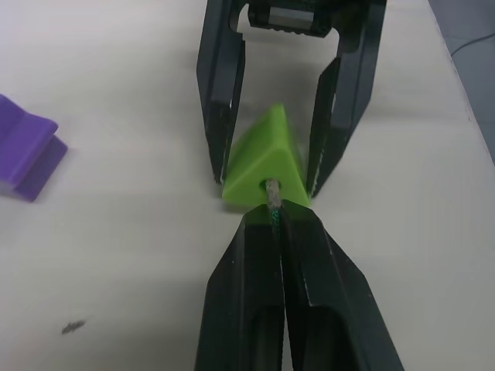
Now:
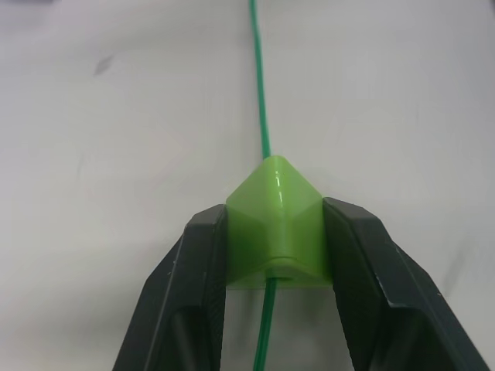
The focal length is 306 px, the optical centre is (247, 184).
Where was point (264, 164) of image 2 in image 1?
moved
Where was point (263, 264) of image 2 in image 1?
moved
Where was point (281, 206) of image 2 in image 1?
moved
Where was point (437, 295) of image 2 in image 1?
on the gripper
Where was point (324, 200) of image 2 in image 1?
moved
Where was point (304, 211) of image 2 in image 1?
moved
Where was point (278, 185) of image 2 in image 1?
moved
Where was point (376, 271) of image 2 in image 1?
on the gripper
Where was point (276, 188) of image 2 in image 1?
moved
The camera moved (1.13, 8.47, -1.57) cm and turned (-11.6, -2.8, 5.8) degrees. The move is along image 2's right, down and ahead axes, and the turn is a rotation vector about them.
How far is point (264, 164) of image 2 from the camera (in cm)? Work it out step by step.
Match in image 1: it moved, so can't triangulate
Estimated depth ≈ 9.4 cm
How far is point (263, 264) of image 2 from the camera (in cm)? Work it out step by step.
Match in image 1: it moved, so can't triangulate
Estimated depth ≈ 7.6 cm
